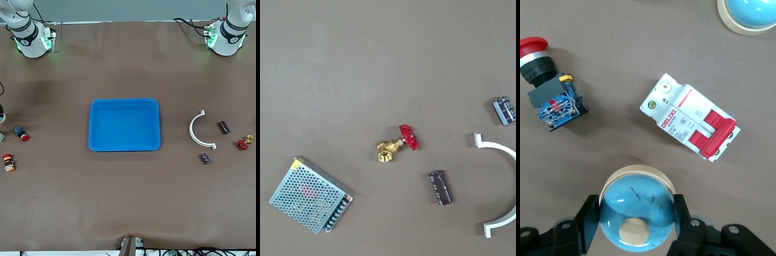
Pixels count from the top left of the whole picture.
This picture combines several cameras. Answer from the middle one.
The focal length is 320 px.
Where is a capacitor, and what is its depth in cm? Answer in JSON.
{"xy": [440, 188], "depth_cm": 59.4}
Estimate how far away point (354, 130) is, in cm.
60.4
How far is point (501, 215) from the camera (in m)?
0.621
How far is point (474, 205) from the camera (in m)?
0.620
